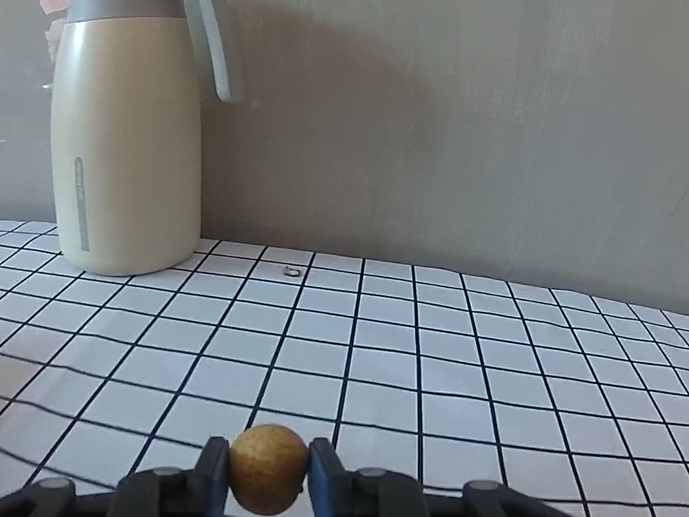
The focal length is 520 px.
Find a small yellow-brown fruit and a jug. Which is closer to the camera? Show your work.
Small yellow-brown fruit: pixel (267, 458), depth ≈ 13.1 cm
Jug: pixel (126, 100), depth ≈ 36.1 cm
Compare the depths: 13.1 < 36.1
Closer: small yellow-brown fruit
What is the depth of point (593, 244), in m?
0.45
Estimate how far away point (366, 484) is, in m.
0.10
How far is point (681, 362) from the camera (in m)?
0.35
